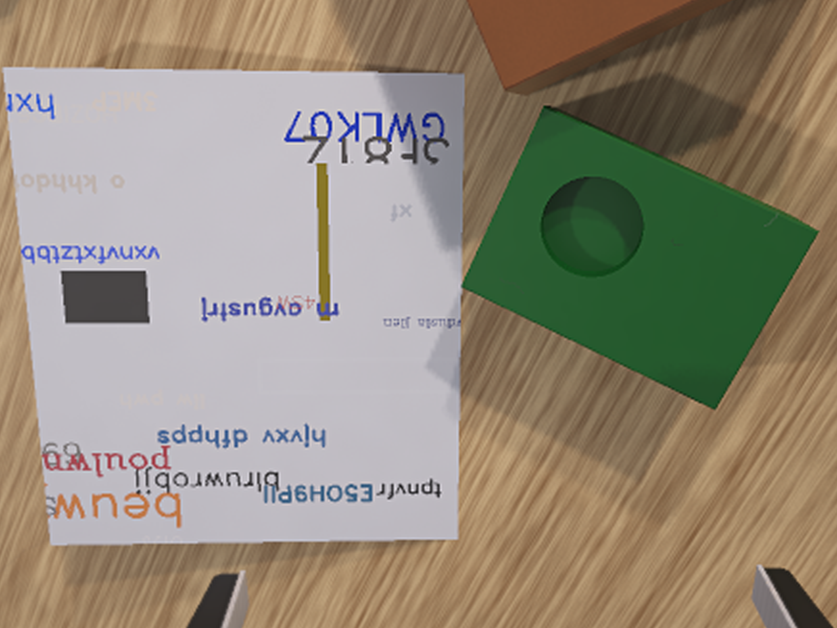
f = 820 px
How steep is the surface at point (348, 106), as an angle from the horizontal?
14°.
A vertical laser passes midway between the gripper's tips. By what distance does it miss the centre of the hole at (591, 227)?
2 inches.
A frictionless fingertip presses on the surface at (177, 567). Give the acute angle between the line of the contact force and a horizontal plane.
90°.
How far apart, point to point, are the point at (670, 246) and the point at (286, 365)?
4 inches.
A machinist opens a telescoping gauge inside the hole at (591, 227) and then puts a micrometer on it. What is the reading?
1 inch.
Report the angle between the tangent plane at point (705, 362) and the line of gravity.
90°.
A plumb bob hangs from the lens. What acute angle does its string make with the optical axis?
19°.
